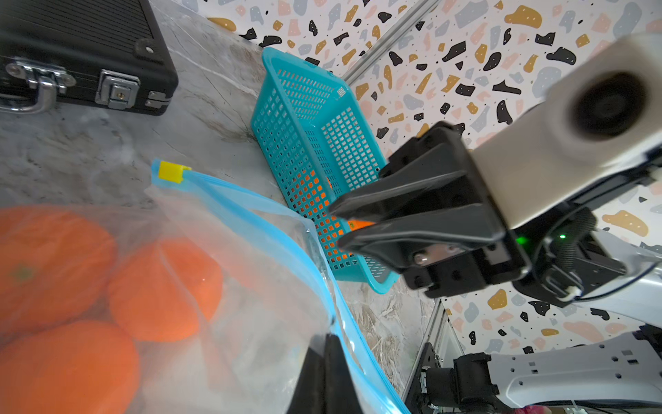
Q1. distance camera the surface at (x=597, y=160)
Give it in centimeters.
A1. The surface at (x=597, y=160) appears at a camera distance of 9.3 centimeters.

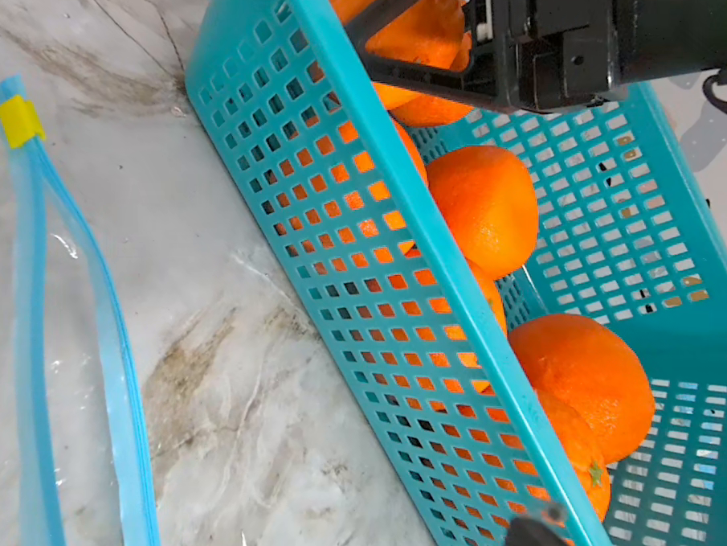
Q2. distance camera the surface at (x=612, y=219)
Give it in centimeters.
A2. The surface at (x=612, y=219) appears at a camera distance of 39.5 centimeters.

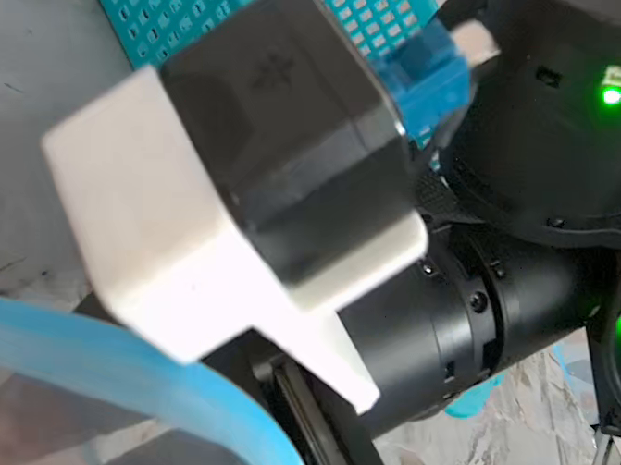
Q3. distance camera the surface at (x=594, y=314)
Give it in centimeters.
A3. The surface at (x=594, y=314) appears at a camera distance of 18.9 centimeters.

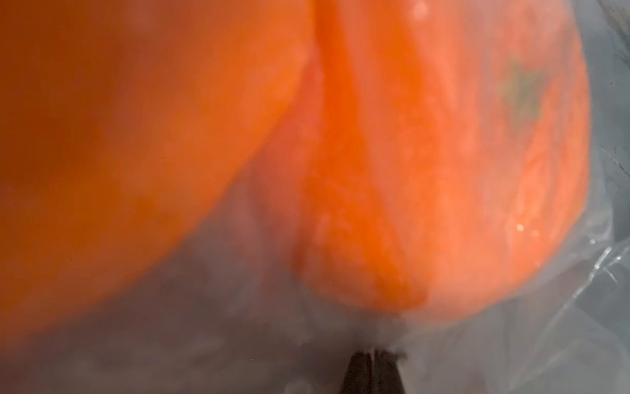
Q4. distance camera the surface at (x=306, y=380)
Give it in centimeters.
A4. The surface at (x=306, y=380) appears at a camera distance of 8.9 centimeters.

